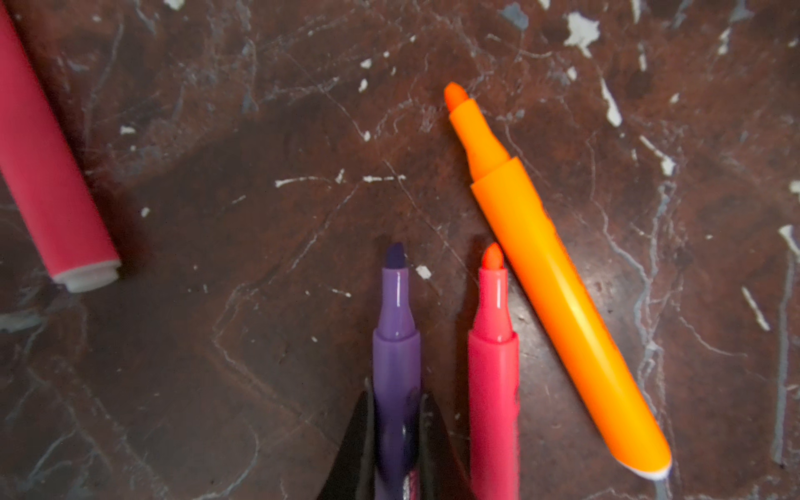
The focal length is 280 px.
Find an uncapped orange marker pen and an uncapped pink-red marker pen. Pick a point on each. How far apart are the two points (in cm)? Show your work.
Uncapped orange marker pen: pixel (559, 282), depth ≈ 7.9 cm
Uncapped pink-red marker pen: pixel (492, 380), depth ≈ 8.3 cm
Gap across the image ≈ 3.3 cm
Depth gap = 8.3 - 7.9 = 0.4 cm
Straight-line distance = √(gap across the image² + depth gap²) = √(3.3² + 0.4²) = 3.3 cm
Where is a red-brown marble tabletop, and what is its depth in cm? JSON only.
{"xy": [217, 217], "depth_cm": 9.5}
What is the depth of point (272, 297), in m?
0.097
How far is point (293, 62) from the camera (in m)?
0.089
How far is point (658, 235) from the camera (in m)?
0.088
